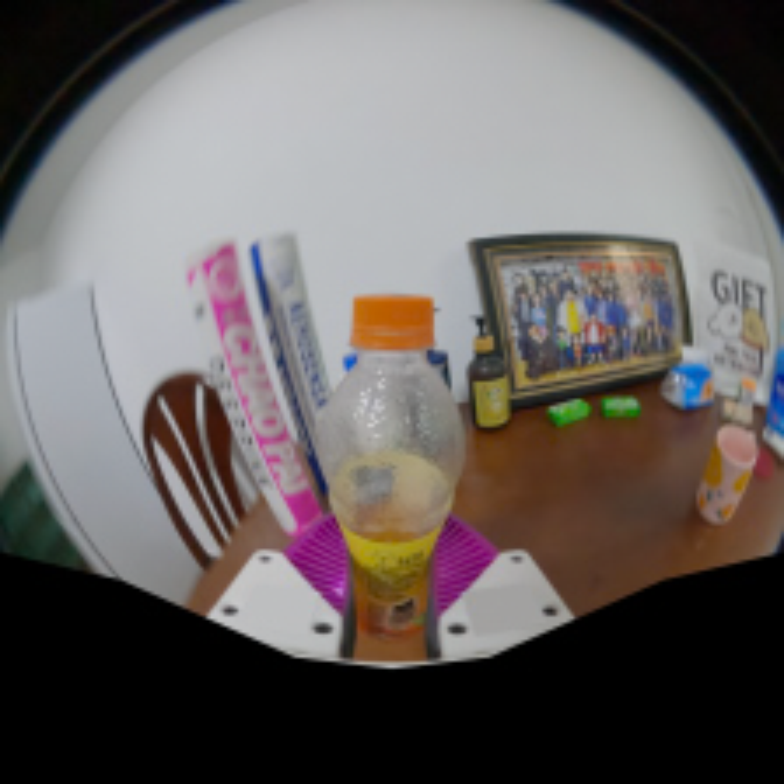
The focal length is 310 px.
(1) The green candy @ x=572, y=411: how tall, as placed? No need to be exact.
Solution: About 3 cm.
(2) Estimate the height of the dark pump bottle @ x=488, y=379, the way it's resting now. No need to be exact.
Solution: About 16 cm.
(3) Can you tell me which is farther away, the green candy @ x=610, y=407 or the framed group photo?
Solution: The framed group photo.
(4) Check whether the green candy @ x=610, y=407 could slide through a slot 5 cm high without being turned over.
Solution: Yes.
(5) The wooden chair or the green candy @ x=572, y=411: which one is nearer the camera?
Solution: The green candy.
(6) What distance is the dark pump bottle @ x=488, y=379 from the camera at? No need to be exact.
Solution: About 51 cm.
